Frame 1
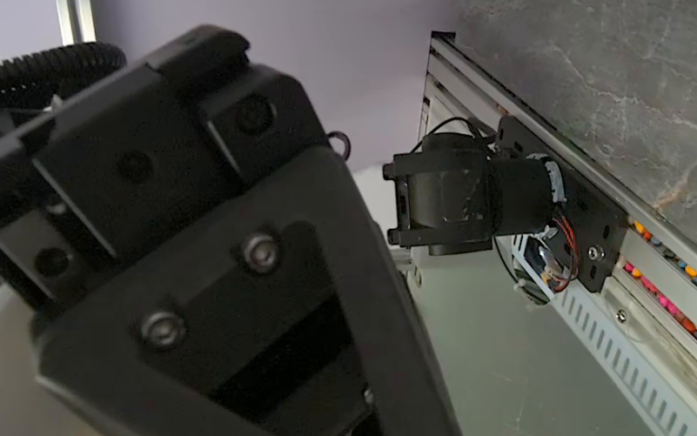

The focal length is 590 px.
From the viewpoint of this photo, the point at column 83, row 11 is 652 mm away.
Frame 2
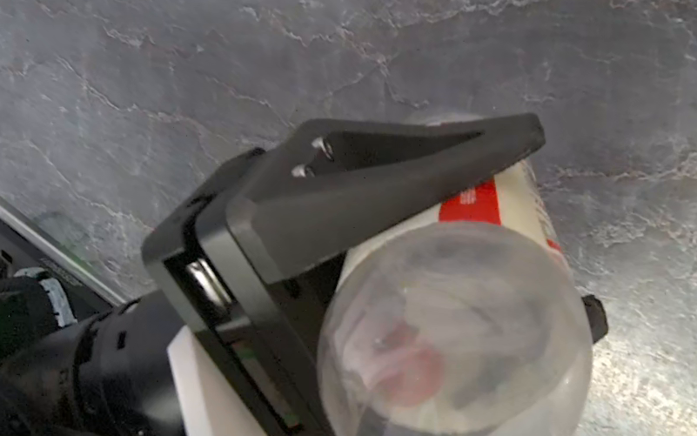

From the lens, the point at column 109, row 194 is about 429 mm away.
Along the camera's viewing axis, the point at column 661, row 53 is 209 mm out.
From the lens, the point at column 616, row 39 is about 219 mm away.
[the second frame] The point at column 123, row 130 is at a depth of 410 mm.
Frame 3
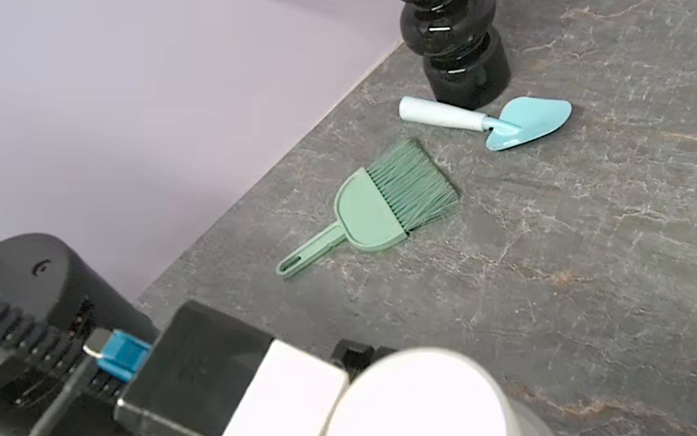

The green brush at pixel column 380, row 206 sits 611 mm from the camera.
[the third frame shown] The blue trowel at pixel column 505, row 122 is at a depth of 601 mm.
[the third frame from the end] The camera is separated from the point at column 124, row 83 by 121 mm.
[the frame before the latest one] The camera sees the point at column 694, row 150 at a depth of 205 mm.
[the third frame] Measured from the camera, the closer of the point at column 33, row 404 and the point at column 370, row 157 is the point at column 33, row 404.
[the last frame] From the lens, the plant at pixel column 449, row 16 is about 593 mm away.
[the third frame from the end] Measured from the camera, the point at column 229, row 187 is 129 mm away.
